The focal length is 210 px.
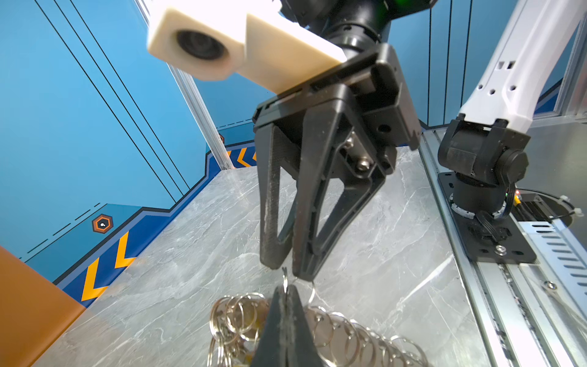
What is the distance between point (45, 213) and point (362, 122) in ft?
2.174

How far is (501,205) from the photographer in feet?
1.020

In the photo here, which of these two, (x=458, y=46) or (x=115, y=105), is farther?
(x=115, y=105)

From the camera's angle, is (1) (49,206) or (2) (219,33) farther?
(1) (49,206)

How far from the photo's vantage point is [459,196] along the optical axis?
0.330 meters

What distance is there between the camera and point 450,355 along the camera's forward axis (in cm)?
22.3

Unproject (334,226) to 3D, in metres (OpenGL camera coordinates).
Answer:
(0.028, -0.025, -0.118)

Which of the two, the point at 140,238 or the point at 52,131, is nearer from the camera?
the point at 52,131

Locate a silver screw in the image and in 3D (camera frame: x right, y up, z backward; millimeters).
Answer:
[364, 164], at (46, 9, -121)

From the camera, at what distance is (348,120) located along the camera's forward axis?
10.3cm

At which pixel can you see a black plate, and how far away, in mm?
(496, 246), 284 mm

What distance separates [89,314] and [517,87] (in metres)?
0.822

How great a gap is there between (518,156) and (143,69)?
89.2cm

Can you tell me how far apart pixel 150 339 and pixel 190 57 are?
44.5cm

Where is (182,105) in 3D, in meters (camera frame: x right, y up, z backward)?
(-0.387, 0.261, -0.770)

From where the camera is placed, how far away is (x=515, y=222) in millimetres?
313

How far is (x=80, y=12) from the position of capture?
51.9cm

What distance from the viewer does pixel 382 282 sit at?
306 mm

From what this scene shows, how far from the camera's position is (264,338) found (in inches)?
2.53
